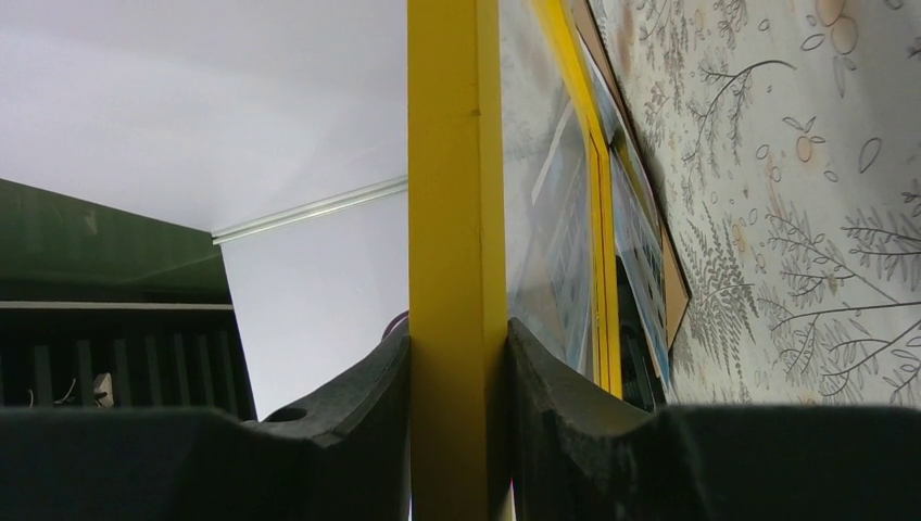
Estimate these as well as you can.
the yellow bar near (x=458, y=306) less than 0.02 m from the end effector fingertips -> Nope
